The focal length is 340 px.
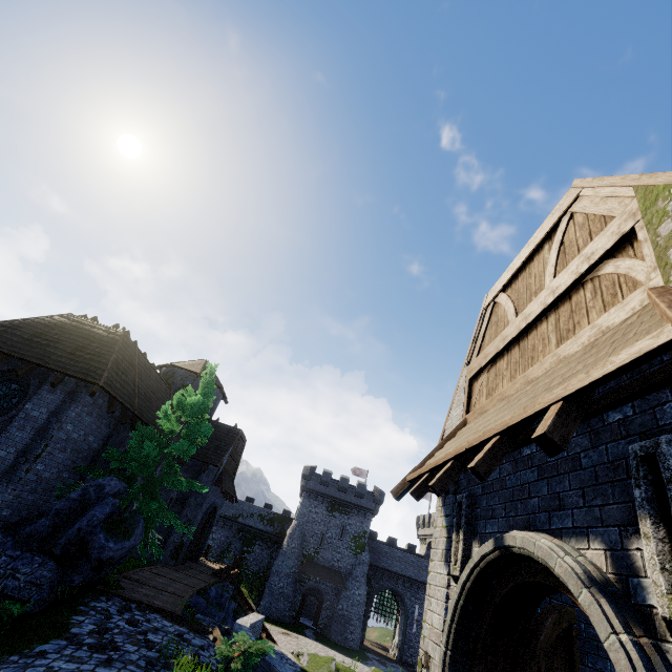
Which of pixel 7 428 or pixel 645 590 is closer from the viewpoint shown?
pixel 645 590

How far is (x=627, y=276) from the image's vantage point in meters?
3.80

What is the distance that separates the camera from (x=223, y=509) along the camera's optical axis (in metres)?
46.4

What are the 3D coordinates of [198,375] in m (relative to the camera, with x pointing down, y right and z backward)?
(3.09, -10.74, -26.33)

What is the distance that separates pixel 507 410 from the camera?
4480 mm

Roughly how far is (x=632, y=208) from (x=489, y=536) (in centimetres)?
461

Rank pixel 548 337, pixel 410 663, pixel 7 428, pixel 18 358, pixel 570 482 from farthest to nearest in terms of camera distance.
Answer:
pixel 410 663, pixel 18 358, pixel 7 428, pixel 548 337, pixel 570 482

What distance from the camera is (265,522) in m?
46.2

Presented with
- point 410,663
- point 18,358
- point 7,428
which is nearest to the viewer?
point 7,428

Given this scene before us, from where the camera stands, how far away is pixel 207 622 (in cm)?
1235

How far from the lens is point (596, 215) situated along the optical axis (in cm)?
473

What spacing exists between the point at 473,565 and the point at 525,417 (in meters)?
2.55

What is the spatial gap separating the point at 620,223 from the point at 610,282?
736mm

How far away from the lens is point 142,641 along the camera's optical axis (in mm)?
8766

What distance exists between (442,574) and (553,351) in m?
4.21

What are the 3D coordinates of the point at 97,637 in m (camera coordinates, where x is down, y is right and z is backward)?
(7.50, -5.93, -8.34)

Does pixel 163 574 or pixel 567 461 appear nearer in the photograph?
pixel 567 461

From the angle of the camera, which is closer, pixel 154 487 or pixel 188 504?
pixel 154 487

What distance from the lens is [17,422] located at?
12.1 metres

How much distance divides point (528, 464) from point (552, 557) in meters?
1.39

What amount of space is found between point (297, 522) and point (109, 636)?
3949 cm

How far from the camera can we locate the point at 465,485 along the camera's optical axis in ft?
19.8

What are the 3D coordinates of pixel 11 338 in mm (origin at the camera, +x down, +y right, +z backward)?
(109, -13442, -13898)
